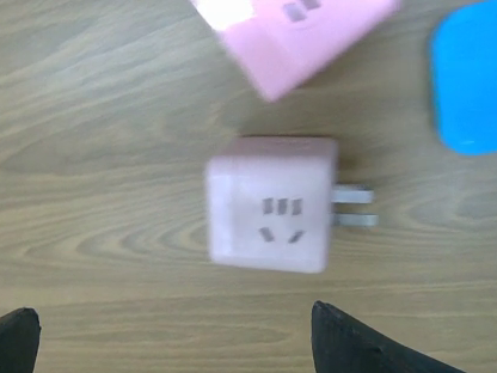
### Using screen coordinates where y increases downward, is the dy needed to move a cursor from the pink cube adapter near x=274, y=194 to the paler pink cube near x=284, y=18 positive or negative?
Negative.

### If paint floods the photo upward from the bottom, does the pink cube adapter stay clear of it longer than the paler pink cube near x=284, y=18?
No.

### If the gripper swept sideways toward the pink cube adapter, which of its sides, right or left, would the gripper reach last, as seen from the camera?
Right.

